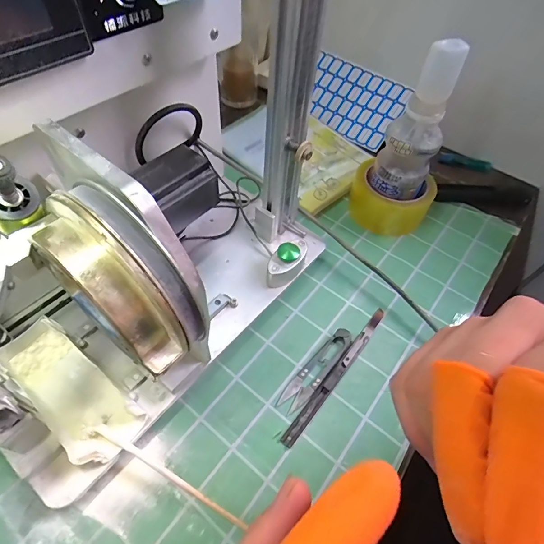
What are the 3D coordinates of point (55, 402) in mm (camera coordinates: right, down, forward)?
(-181, 109, 295)

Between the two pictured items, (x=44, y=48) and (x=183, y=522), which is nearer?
(x=44, y=48)

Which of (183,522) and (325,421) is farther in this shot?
(325,421)

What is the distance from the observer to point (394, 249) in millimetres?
446

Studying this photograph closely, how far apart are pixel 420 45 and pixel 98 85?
386 millimetres

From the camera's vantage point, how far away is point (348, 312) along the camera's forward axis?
388 mm

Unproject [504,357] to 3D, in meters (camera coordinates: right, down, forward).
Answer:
(0.084, 0.031, 0.128)

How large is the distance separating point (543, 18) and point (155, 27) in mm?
299

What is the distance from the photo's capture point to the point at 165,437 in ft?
1.002

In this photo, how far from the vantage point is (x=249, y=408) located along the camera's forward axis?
325 millimetres

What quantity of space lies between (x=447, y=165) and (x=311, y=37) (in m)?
0.354

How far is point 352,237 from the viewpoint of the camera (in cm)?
45.9

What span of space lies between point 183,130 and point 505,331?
1.168ft

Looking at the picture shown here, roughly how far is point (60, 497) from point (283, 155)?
1.080 ft

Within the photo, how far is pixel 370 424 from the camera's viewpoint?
322 millimetres

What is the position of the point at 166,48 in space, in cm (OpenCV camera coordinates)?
(-8.2, -17.3, 27.5)

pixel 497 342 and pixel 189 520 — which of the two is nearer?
pixel 497 342

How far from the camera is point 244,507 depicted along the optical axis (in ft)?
0.919

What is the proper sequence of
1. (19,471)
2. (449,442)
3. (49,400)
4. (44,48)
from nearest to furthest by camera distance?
(449,442) < (44,48) < (19,471) < (49,400)

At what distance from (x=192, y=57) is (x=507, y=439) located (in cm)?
34.0

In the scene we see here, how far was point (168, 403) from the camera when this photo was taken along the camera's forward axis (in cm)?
30.2

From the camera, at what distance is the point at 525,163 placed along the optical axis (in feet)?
1.900

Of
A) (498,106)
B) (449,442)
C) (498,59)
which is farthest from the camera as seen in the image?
(498,106)
